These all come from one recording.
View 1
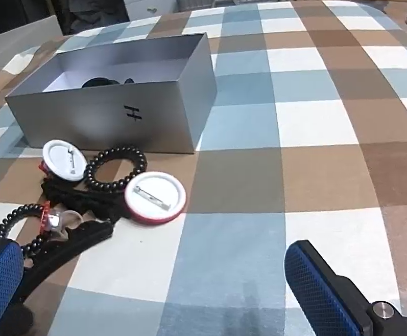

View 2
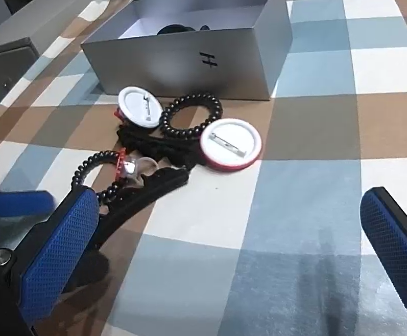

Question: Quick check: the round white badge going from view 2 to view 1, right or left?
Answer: Left.

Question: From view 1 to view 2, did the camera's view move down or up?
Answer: Down.

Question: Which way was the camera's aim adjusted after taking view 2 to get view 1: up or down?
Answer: Up.

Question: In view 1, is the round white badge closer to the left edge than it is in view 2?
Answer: Yes.

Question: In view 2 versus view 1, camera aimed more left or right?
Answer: Left.

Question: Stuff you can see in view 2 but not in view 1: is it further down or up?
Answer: Down.

